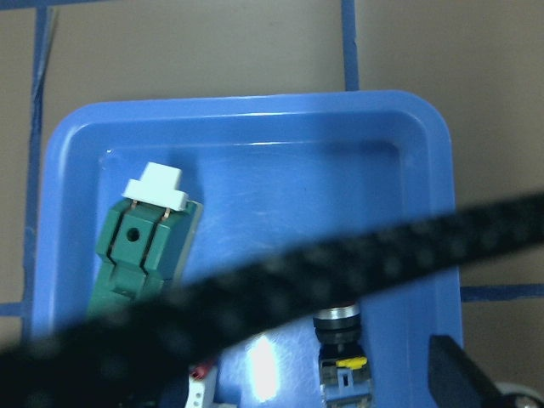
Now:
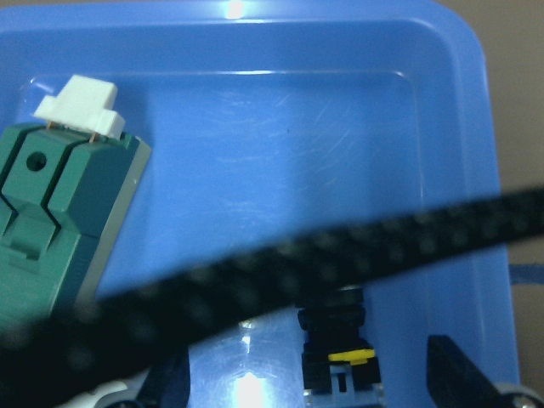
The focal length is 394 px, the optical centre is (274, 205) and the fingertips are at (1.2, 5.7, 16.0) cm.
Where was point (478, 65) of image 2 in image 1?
[445, 141]
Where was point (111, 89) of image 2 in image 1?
[178, 173]
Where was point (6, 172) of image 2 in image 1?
[112, 241]
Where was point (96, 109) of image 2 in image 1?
[169, 190]
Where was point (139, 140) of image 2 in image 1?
[196, 203]
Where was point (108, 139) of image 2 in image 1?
[178, 211]
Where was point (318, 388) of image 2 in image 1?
[329, 383]
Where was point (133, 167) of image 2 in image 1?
[192, 223]
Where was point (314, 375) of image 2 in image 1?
[326, 374]
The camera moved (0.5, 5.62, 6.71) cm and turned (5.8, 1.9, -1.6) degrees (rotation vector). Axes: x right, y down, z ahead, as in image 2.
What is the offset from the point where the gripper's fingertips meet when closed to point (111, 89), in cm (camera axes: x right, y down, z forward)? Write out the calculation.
Same point in image 1: (178, 173)
Lens distortion: small
With the camera's turn undone = (178, 173) rotated by (-5.8, -1.9, 1.6) degrees = (165, 210)
Shift in y = 210 - 89 = 121 px
Pixels from centre = 210 - 205 = 5 px
Depth = (focal length * move down - pixels from centre * move ahead) / shift = (394 * 5.62 - 5 * 6.71) / 121 = (2214.28 - 33.55) / 121 = 2180.73 / 121 = 18.0 cm
Right of the camera = (x - centre x) * depth / focal length = (111 - 274) * 18.0 / 394 = -7.4 cm
Down from the camera = (y - centre y) * depth / focal length = (89 - 205) * 18.0 / 394 = -5.3 cm
From the fingertips = (right, down, depth) - fingertips = (-7.4, -5.3, 18.0) - (1.2, 5.7, 16.0) = (-8.6, -11.0, 2.0) cm
Between the fingers? no
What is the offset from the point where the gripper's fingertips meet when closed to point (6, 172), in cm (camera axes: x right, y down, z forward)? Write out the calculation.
Same point in image 1: (112, 241)
Lens distortion: small
With the camera's turn undone = (112, 241) rotated by (-5.8, -1.9, 1.6) degrees = (93, 278)
Shift in y = 278 - 172 = 106 px
Pixels from centre = 278 - 205 = 73 px
Depth = (focal length * move down - pixels from centre * move ahead) / shift = (394 * 5.62 - 73 * 6.71) / 106 = (2214.28 - 489.83) / 106 = 1724.45 / 106 = 16.3 cm
Right of the camera = (x - centre x) * depth / focal length = (6 - 274) * 16.3 / 394 = -11.1 cm
Down from the camera = (y - centre y) * depth / focal length = (172 - 205) * 16.3 / 394 = -1.4 cm
From the fingertips = (right, down, depth) - fingertips = (-11.1, -1.4, 16.3) - (1.2, 5.7, 16.0) = (-12.3, -7.1, 0.3) cm
Between the fingers? no
